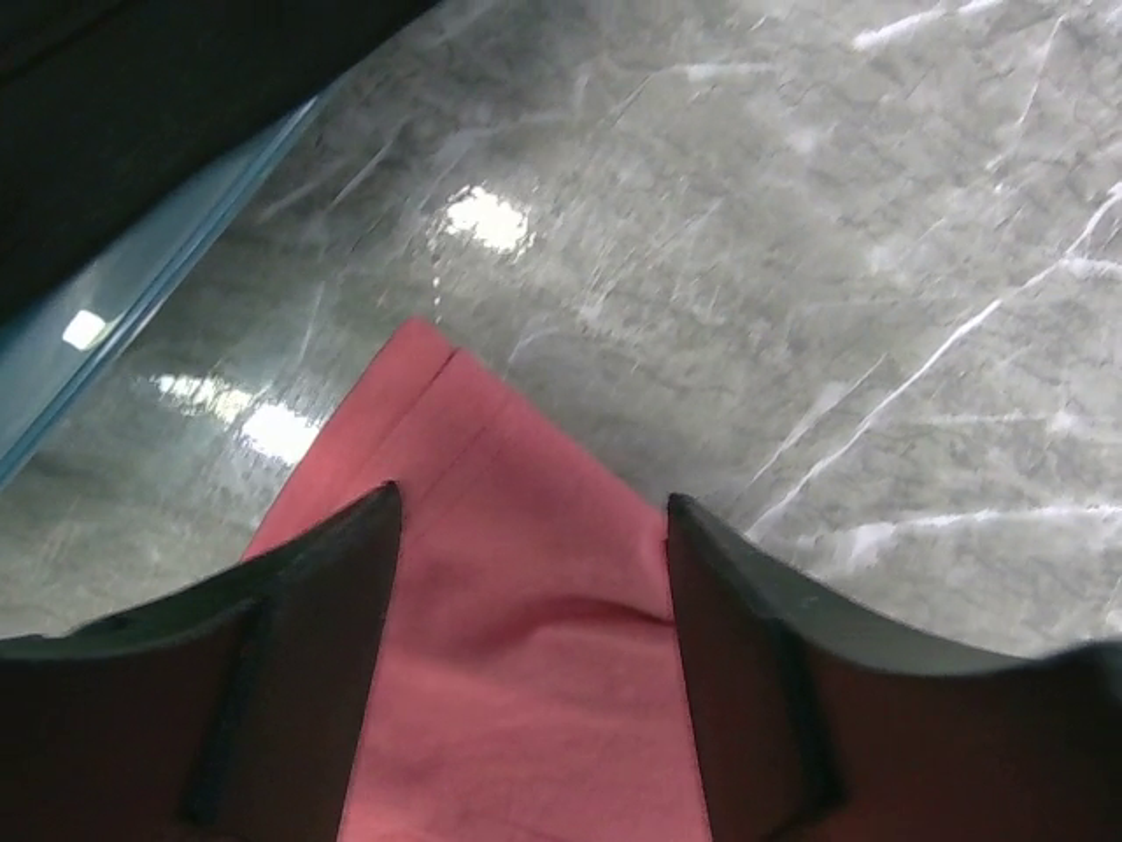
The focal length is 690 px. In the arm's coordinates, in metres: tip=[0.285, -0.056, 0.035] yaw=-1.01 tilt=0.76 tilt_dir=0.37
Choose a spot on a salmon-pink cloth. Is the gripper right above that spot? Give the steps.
Salmon-pink cloth: pixel (528, 720)
Where the gripper would land: (519, 484)
Error right in the picture ≈ 0.003 m
Error up in the picture ≈ -0.065 m
Picture right, in the arm's axes = (cos(yaw), sin(yaw)) = (cos(-1.01), sin(-1.01)) = (0.532, -0.847)
Picture up, in the arm's axes = (-sin(yaw), cos(yaw)) = (0.847, 0.532)
Move = error right · picture right + error up · picture up = 0.003 · (0.532, -0.847) + (-0.065) · (0.847, 0.532) = (-0.053, -0.037) m
Target = tip + move = (0.285, -0.056) + (-0.053, -0.037) = (0.232, -0.093) m
Length of the move = √((-0.053)² + (-0.037)²) = 0.065 m
Lined up (within 0.02 m)? 0.065 ≥ 0.02, so no
